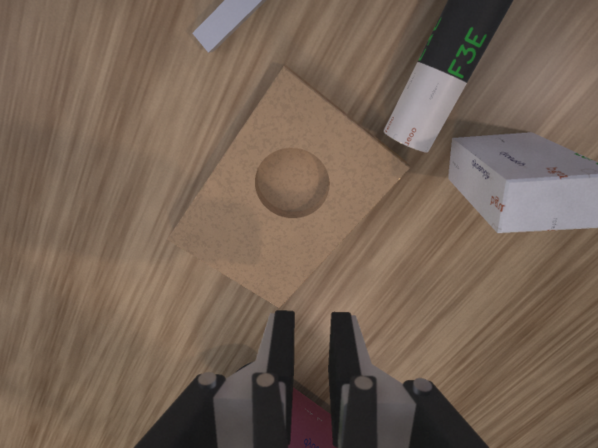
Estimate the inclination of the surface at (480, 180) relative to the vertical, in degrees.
0°
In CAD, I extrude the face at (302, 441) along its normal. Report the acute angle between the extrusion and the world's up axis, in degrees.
61°
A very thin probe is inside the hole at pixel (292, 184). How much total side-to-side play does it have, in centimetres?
3cm
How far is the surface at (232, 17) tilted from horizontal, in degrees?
0°
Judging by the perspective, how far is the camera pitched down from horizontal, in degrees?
63°
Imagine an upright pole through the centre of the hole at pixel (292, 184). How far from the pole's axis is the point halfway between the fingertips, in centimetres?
4cm
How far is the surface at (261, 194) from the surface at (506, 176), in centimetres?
11cm
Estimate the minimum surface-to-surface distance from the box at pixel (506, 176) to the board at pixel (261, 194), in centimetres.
2cm
